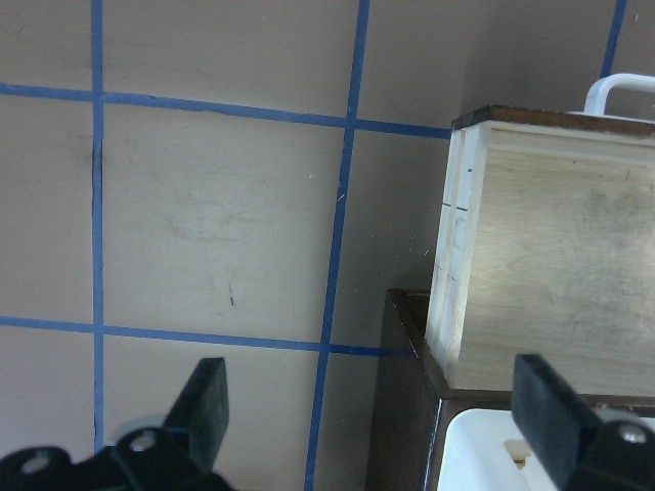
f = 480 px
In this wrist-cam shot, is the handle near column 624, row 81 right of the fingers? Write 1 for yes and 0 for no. 1
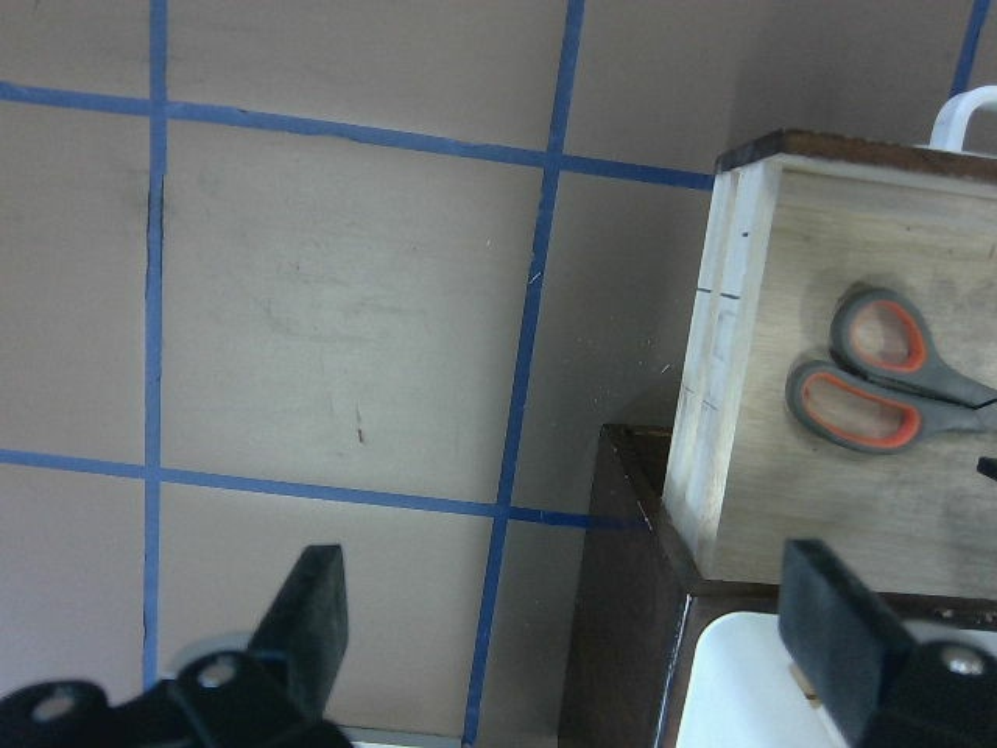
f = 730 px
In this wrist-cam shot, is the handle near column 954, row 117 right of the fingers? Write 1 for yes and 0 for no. 1
